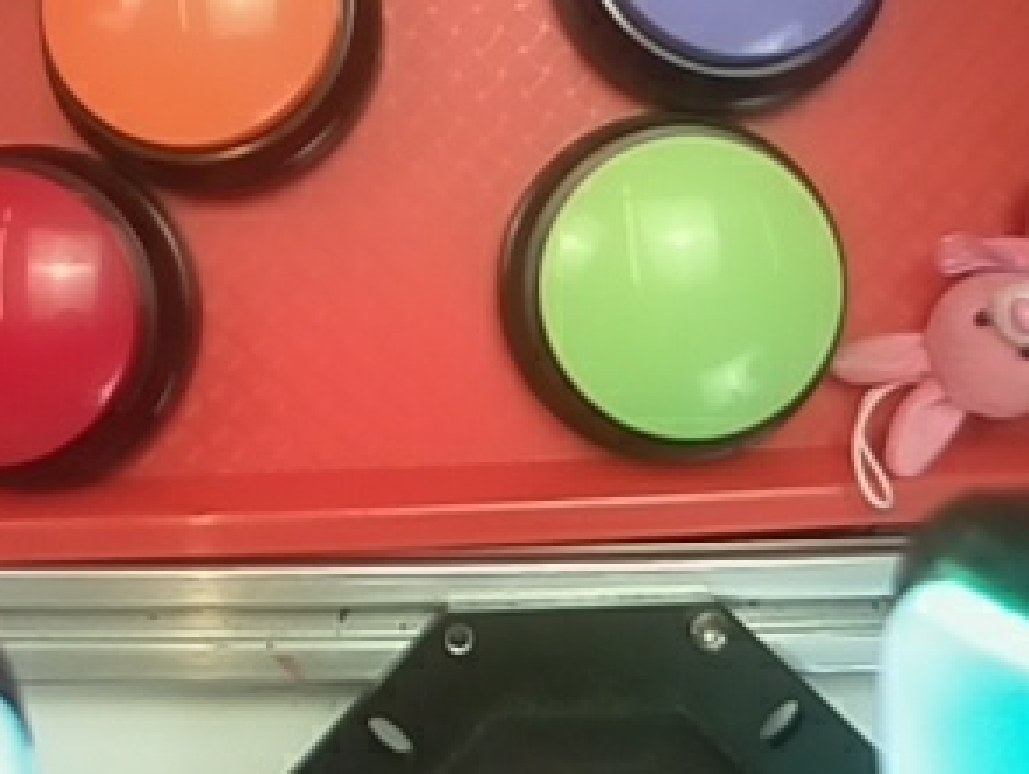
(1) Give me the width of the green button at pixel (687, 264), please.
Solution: about 2.8 inches
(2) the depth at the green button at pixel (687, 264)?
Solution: about 10.6 inches
